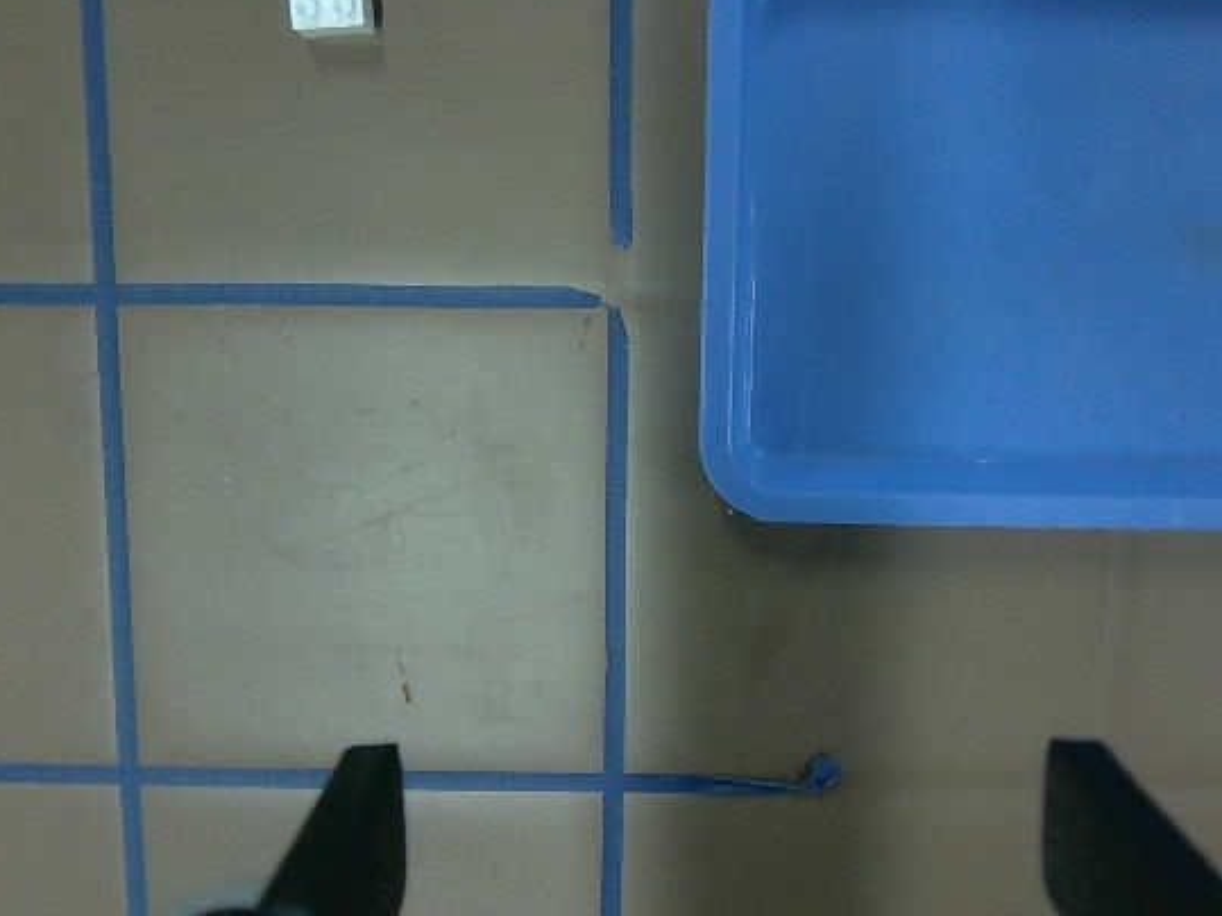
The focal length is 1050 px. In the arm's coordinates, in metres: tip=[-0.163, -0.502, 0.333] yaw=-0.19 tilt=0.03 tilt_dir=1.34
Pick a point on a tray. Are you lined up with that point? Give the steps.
Tray: pixel (1028, 211)
Spot straight below the gripper: (679, 441)
Error right in the picture: about 0.161 m
Error up in the picture: about 0.103 m
Picture right, in the arm's axes = (cos(yaw), sin(yaw)) = (cos(-0.19), sin(-0.19)) = (0.982, -0.189)
Picture up, in the arm's axes = (-sin(yaw), cos(yaw)) = (0.189, 0.982)
Move = error right * picture right + error up * picture up = 0.161 * (0.982, -0.189) + 0.103 * (0.189, 0.982) = (0.178, 0.071) m
Goal = tip + move = (-0.163, -0.502) + (0.178, 0.071) = (0.015, -0.431) m
Length of the move = sqrt(0.178^2 + 0.071^2) = 0.192 m
Lined up (within 0.02 m)? 0.192 >= 0.02, so no
